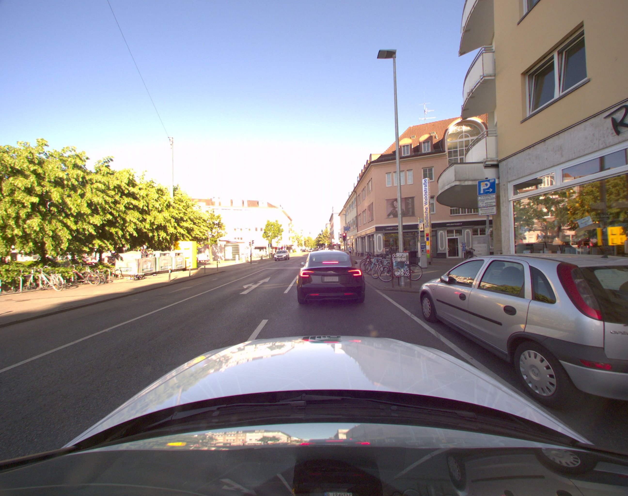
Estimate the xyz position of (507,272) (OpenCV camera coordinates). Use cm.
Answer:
(232, 31, 289)

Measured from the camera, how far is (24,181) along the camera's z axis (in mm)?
9559

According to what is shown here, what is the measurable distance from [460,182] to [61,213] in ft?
57.9

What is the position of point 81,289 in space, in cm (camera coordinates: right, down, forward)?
(-1079, 191, 1068)

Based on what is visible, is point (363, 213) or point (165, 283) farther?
point (363, 213)

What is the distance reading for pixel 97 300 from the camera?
8396mm

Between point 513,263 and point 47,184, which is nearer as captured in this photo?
point 513,263

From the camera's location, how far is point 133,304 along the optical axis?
24.5 feet

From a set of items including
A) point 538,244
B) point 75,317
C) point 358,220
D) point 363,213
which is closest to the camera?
point 75,317

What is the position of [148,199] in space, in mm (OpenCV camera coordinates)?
(-11777, -3240, 16330)

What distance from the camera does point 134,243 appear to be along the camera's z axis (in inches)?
685

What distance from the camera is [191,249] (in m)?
19.7

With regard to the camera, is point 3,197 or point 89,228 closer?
point 3,197

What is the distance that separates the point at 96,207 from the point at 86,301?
23.7ft

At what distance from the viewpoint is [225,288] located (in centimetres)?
957

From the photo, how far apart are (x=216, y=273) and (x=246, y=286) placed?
9003mm

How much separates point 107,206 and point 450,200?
18.4 meters

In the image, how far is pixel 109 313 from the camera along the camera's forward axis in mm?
6379

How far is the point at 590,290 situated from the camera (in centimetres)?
211

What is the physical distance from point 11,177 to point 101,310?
864 cm

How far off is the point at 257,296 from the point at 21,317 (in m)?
6.04

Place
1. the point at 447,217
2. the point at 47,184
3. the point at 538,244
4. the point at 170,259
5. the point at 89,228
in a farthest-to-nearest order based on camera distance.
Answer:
the point at 447,217, the point at 170,259, the point at 89,228, the point at 47,184, the point at 538,244

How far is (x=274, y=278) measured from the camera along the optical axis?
12.2m
